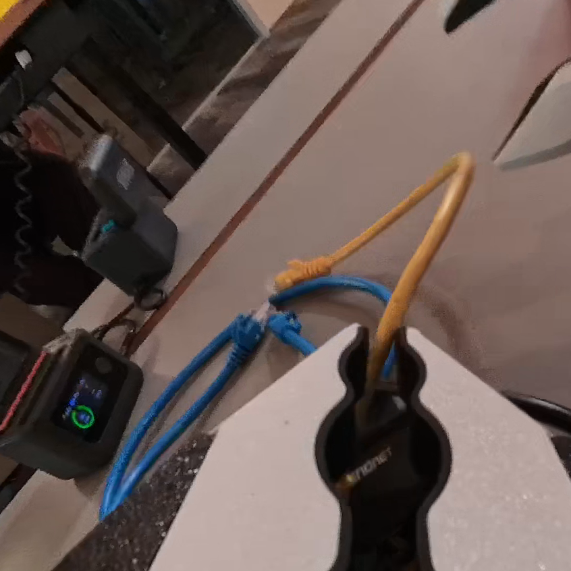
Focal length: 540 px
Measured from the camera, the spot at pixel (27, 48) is 155 centimeters away.
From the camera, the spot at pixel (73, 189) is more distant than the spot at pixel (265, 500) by 195 centimeters.
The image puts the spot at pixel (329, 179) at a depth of 38 centimeters.
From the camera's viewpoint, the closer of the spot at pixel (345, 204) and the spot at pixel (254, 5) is the spot at pixel (345, 204).
